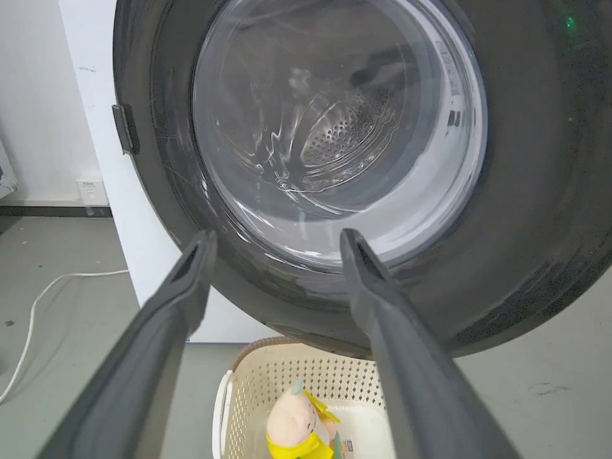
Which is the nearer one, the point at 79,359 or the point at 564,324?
the point at 79,359

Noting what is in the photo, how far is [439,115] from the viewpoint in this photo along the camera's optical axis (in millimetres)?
424

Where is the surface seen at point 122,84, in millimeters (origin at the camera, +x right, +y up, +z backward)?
(-210, 166, -333)

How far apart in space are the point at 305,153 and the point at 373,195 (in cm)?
12.4

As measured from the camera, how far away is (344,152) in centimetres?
47.4

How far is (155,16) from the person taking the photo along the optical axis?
31.0 centimetres

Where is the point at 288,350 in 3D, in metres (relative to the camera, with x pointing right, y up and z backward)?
(-0.030, -0.196, -0.506)

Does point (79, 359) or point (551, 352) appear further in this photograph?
point (551, 352)

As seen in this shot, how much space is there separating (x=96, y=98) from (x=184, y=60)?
126 mm

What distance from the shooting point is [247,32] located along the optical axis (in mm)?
369

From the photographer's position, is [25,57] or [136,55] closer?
[136,55]

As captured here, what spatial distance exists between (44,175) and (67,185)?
0.266ft

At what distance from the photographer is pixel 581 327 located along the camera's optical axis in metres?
0.77

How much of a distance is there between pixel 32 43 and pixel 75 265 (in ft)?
2.10

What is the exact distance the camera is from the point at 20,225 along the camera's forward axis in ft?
3.35

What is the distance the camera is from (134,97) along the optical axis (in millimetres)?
344

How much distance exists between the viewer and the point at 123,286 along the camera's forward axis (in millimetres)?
793
